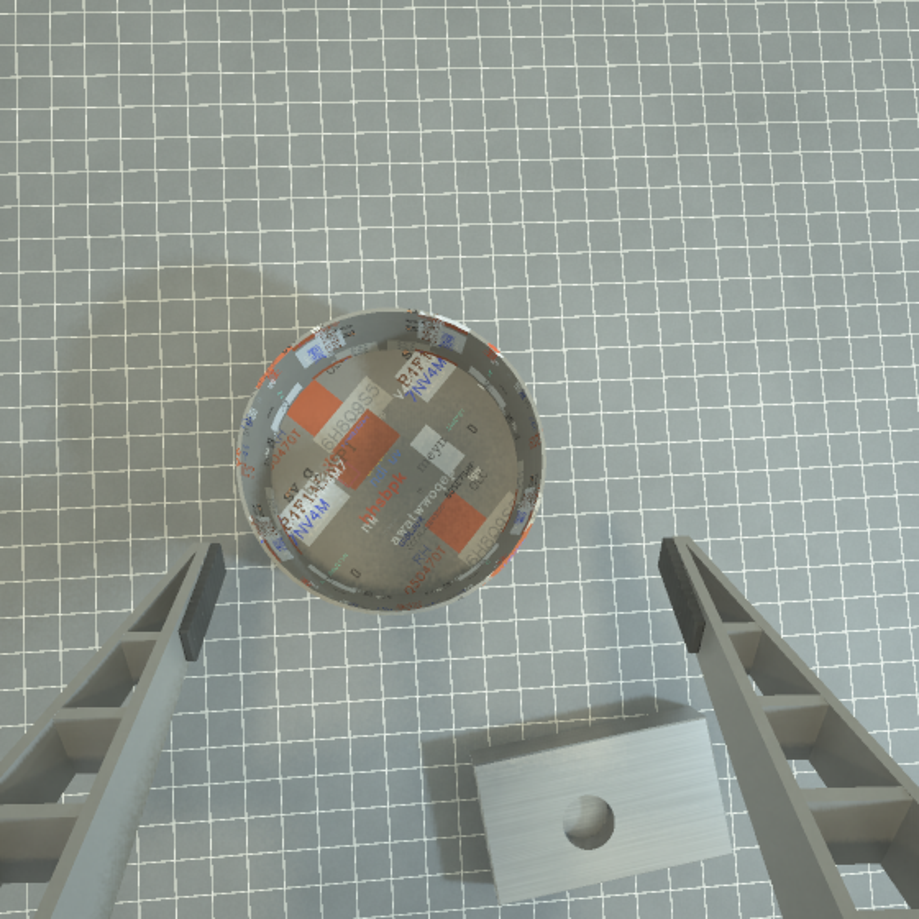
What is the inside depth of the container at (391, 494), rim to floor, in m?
Around 0.041 m
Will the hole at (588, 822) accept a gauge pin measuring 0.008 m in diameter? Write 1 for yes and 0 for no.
1
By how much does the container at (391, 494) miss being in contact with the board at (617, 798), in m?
Around 0.049 m
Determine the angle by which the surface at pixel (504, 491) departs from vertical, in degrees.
Around 89 degrees
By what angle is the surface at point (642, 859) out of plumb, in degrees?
Around 90 degrees
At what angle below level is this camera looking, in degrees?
Around 84 degrees
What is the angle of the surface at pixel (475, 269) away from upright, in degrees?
Around 90 degrees
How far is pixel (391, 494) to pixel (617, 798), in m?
Around 0.110 m
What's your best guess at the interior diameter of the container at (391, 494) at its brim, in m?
Around 0.076 m
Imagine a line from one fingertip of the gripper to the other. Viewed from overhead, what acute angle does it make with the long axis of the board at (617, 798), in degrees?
Around 10 degrees
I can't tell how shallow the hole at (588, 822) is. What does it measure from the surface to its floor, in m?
Around 0.008 m
